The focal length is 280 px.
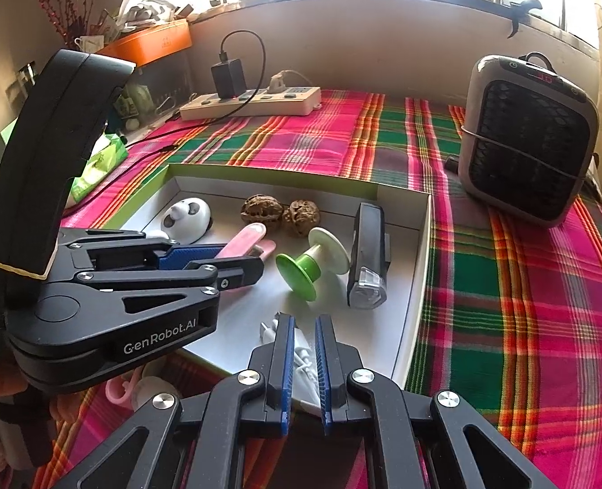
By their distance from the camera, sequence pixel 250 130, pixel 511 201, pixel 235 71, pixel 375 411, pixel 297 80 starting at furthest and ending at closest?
pixel 297 80, pixel 235 71, pixel 250 130, pixel 511 201, pixel 375 411

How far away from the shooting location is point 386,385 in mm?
72

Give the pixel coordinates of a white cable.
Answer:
[303,359]

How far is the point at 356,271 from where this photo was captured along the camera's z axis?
0.14 metres

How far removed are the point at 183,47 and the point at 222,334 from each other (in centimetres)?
61.8

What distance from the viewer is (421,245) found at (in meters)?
0.17

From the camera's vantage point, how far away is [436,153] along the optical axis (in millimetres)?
276

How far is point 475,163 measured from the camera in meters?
0.19

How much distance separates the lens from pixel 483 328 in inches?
5.39

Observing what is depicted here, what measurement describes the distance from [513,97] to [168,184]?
12.29 inches

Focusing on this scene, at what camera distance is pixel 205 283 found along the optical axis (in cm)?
12.2

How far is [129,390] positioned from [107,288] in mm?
75

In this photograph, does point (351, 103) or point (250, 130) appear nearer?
point (250, 130)

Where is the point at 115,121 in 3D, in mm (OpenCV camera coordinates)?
(-435, -294, 500)

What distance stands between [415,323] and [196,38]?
701 mm

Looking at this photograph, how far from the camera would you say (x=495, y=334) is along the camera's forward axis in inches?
5.23

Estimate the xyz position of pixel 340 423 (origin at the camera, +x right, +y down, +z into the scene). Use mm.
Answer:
(11, 48, 63)

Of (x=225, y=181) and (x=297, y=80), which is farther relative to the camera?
(x=297, y=80)
